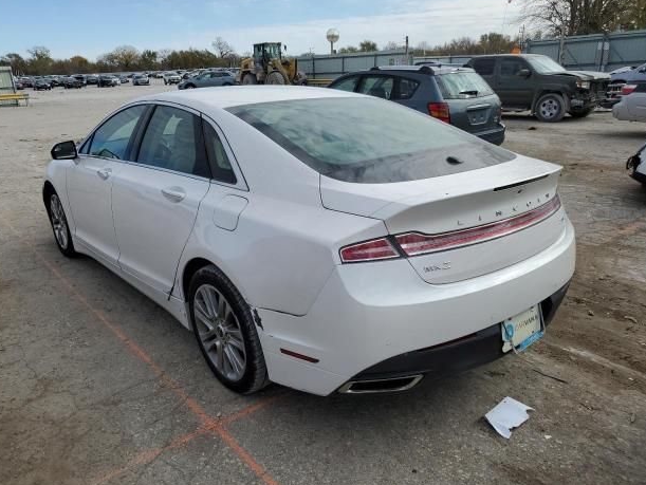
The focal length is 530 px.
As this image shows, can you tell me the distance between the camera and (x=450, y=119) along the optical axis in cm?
803

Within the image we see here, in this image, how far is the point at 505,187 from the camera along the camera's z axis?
2.40 meters

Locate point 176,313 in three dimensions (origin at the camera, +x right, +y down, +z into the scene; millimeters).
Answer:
(-908, 438, 3283)

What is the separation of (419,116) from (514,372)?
1.71 m

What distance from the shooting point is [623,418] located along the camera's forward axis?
8.66 ft

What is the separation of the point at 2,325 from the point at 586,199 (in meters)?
6.55

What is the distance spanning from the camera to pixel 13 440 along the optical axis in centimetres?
262

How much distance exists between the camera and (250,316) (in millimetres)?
2564

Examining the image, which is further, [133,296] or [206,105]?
[133,296]

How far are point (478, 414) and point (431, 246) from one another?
41.6 inches

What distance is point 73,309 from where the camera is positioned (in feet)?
13.3

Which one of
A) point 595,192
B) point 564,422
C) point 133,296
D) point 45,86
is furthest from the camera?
point 45,86

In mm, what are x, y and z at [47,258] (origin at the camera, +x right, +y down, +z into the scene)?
(-2705, 155, 5209)

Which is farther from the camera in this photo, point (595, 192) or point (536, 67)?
point (536, 67)

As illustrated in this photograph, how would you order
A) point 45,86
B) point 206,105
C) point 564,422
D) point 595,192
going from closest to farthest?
point 564,422, point 206,105, point 595,192, point 45,86

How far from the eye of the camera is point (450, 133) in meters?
3.25

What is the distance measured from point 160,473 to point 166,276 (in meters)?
1.21

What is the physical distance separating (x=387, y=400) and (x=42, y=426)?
1.79 m

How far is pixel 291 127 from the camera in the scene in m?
2.84

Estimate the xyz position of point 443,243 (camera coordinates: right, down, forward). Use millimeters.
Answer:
(501, 4, 2207)

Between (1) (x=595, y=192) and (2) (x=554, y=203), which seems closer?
(2) (x=554, y=203)

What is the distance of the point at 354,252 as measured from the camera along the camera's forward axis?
83.4 inches

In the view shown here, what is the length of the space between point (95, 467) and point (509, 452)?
6.18 ft
